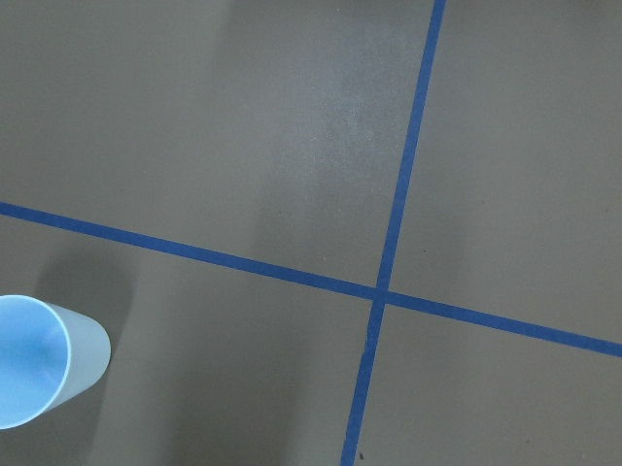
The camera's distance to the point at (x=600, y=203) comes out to thirty-seven centimetres.
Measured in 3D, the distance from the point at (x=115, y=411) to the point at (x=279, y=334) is thirteen centimetres.
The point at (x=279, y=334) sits thirty-five centimetres from the camera.
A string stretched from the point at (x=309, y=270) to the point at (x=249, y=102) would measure sixteen centimetres.
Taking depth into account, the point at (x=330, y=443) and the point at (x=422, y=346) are ten centimetres apart.
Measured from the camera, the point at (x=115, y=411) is thirty-four centimetres away.
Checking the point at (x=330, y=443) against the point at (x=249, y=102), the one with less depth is the point at (x=330, y=443).
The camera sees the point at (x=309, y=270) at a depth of thirty-six centimetres.
